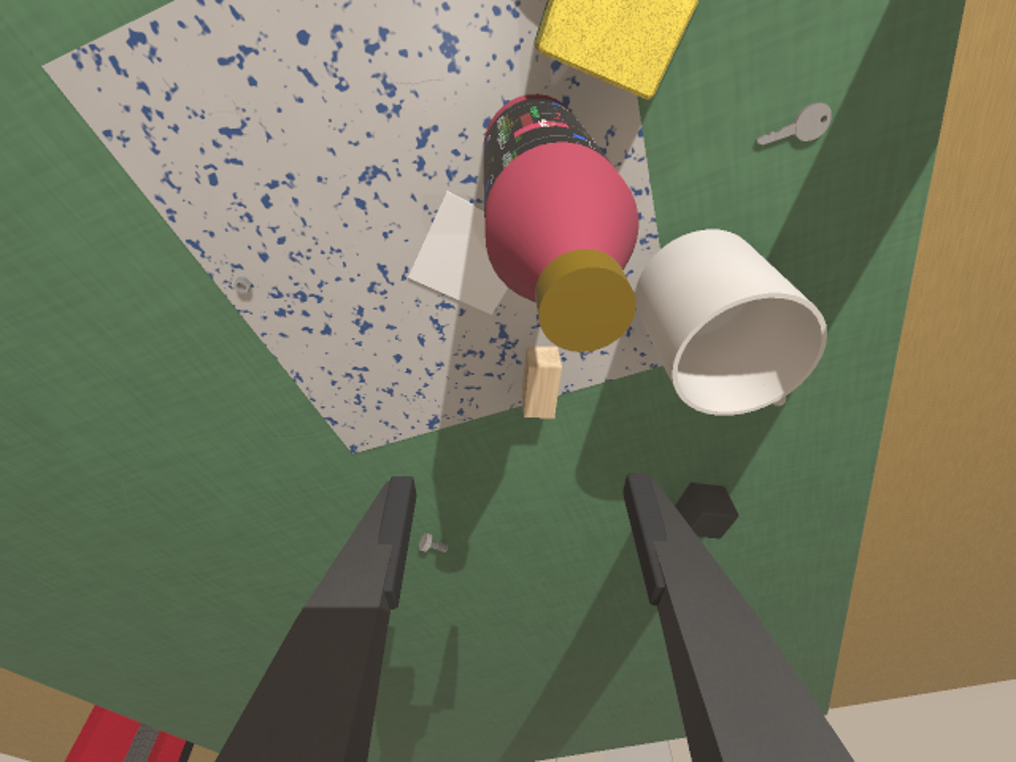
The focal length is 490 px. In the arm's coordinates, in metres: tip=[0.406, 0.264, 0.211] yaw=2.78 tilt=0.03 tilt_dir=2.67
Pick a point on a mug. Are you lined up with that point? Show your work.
Mug: at (737, 340)
Where the gripper would land: (497, 210)
Gap right in the image ≈ 0.179 m
Gap up in the image ≈ -0.092 m
Image right, in the arm's axes = (cos(yaw), sin(yaw)) = (cos(2.78), sin(2.78)) = (-0.935, 0.354)
Image up, in the arm's axes = (-sin(yaw), cos(yaw)) = (-0.354, -0.935)
Move = gap right × image right + gap up × image up = 0.179 × (-0.935, 0.354) + (-0.092) × (-0.354, -0.935) = (-0.135, 0.149) m
Goal = tip + move = (0.406, 0.264) + (-0.135, 0.149) = (0.271, 0.413) m
Distance to move = √((-0.135)² + 0.149²) = 0.201 m
Lined up (within 0.02 m)? 0.201 ≥ 0.02, so no
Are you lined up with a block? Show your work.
Block: at (540, 381)
Where the gripper would land: (497, 210)
Gap right in the image ≈ 0.031 m
Gap up in the image ≈ -0.125 m
Image right, in the arm's axes = (cos(yaw), sin(yaw)) = (cos(2.78), sin(2.78)) = (-0.935, 0.354)
Image up, in the arm's axes = (-sin(yaw), cos(yaw)) = (-0.354, -0.935)
Move = gap right × image right + gap up × image up = 0.031 × (-0.935, 0.354) + (-0.125) × (-0.354, -0.935) = (0.015, 0.128) m
Goal = tip + move = (0.406, 0.264) + (0.015, 0.128) = (0.421, 0.392) m
Distance to move = √(0.015² + 0.128²) = 0.129 m
Lined up (within 0.02 m)? 0.129 ≥ 0.02, so no
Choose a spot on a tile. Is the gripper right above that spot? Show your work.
Tile: at (459, 256)
Where the gripper would land: (497, 210)
Gap right in the image ≈ -0.027 m
Gap up in the image ≈ -0.031 m
Image right, in the arm's axes = (cos(yaw), sin(yaw)) = (cos(2.78), sin(2.78)) = (-0.935, 0.354)
Image up, in the arm's axes = (-sin(yaw), cos(yaw)) = (-0.354, -0.935)
Move = gap right × image right + gap up × image up = -0.027 × (-0.935, 0.354) + (-0.031) × (-0.354, -0.935) = (0.036, 0.019) m
Goal = tip + move = (0.406, 0.264) + (0.036, 0.019) = (0.442, 0.283) m
Distance to move = √(0.036² + 0.019²) = 0.041 m
Lined up (within 0.02 m)? 0.041 ≥ 0.02, so no
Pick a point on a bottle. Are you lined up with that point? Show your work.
Bottle: at (559, 221)
Where the gripper would land: (497, 210)
Gap right in the image ≈ 0.017 m
Gap up in the image ≈ 0.054 m, after correcting for the viewing angle (in raw pixels, the point is below the landing spot)
Image right, in the arm's axes = (cos(yaw), sin(yaw)) = (cos(2.78), sin(2.78)) = (-0.935, 0.354)
Image up, in the arm's axes = (-sin(yaw), cos(yaw)) = (-0.354, -0.935)
Move = gap right × image right + gap up × image up = 0.017 × (-0.935, 0.354) + 0.054 × (-0.354, -0.935) = (-0.035, -0.044) m
Goal = tip + move = (0.406, 0.264) + (-0.035, -0.044) = (0.371, 0.220) m
Distance to move = √((-0.035)² + (-0.044)²) = 0.056 m
Lined up (within 0.02 m)? 0.056 ≥ 0.02, so no
